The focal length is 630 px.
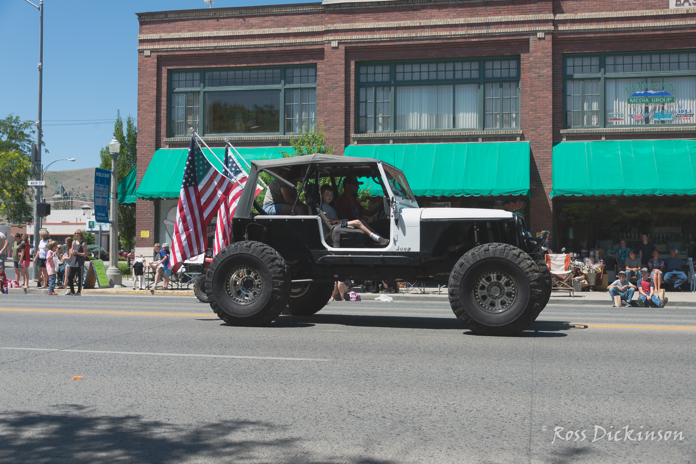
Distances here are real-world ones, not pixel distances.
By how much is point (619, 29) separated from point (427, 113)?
22.3 feet

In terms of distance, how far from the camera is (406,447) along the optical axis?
4.08 meters

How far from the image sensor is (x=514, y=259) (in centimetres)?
819

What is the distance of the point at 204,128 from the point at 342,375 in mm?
19610

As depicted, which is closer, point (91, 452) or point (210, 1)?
point (91, 452)

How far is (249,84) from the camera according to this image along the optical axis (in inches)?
945

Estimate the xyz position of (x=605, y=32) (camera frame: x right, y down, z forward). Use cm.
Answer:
(853, -663, 2102)

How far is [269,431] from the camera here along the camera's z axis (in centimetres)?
439

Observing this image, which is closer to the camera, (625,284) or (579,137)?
(625,284)

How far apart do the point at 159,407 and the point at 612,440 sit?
10.9 feet

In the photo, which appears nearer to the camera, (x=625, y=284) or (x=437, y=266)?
(x=437, y=266)

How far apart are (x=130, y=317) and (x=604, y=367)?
7.85 meters

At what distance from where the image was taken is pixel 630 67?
2134 centimetres

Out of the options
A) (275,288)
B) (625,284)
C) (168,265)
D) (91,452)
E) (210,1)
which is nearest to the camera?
(91,452)

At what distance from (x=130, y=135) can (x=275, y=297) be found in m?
38.6

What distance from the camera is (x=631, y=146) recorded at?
66.5 feet

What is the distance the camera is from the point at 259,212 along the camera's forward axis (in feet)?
33.3

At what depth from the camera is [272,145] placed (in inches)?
923

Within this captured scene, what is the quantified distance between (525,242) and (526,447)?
17.8 feet

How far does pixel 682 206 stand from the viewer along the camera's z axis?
20.4m

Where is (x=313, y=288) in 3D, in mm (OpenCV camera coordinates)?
(-584, 937, 10602)

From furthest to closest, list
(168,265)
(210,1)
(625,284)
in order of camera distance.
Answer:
(210,1), (168,265), (625,284)

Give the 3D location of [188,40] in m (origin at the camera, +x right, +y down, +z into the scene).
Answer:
(-5.98, -7.18, 23.77)
